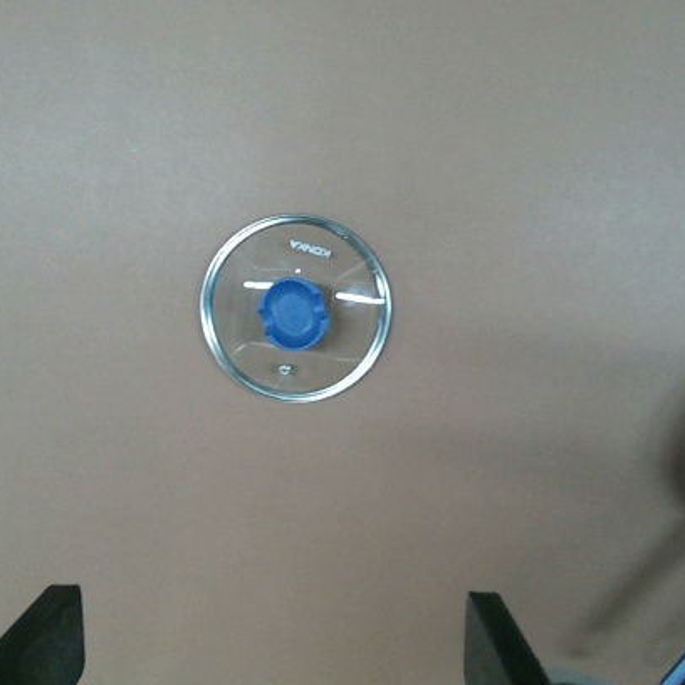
> how wide the blue knob at (294, 313) is?
roughly 5.4 cm
